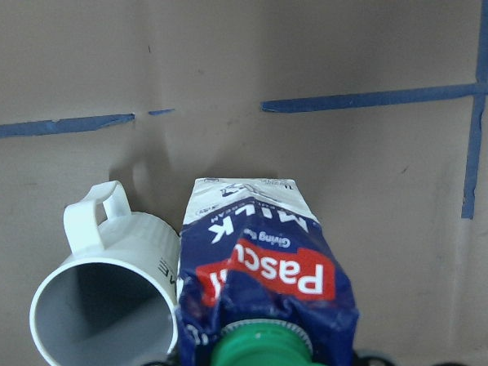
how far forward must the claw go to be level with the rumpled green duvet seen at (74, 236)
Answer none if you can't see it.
none
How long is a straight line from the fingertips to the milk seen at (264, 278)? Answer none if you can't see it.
Around 4.2 centimeters to the milk seen at (264, 278).
